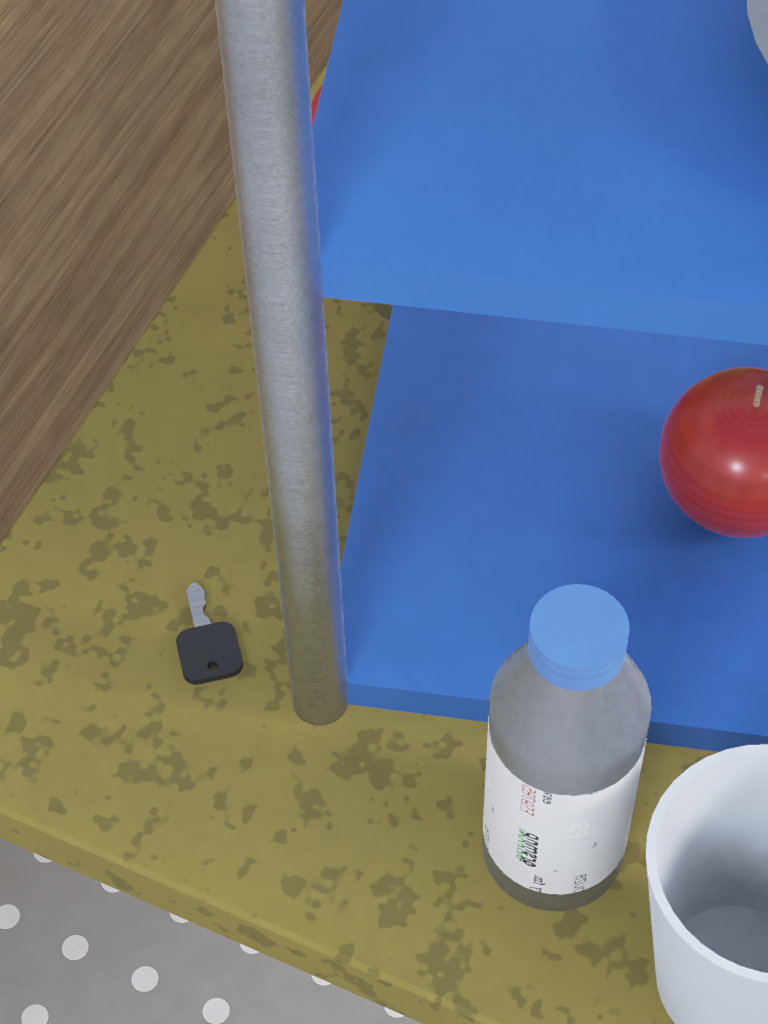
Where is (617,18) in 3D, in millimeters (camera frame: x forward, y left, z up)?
(616, -71, 150)

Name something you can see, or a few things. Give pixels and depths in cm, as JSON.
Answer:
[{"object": "key", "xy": [207, 645], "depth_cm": 78.4}]

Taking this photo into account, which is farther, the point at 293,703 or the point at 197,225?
the point at 197,225

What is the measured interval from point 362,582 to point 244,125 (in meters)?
0.301

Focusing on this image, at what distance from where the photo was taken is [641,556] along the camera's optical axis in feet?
2.589

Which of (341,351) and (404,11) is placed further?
(341,351)

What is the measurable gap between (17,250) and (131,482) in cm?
51.5

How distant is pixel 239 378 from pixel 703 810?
11.83 inches

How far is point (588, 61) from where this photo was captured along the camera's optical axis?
0.606 meters

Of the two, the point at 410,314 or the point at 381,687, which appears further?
the point at 410,314

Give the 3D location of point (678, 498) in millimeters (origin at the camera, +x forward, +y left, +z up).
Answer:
(772, -112, 5)

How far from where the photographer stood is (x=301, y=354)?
58.6 cm

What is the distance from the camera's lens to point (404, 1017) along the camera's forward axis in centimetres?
149.4

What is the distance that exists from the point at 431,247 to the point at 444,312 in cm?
29.6

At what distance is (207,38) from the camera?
1.466m

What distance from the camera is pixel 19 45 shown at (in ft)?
3.996

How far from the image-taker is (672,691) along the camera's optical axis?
29.72 inches

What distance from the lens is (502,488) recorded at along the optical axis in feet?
2.652
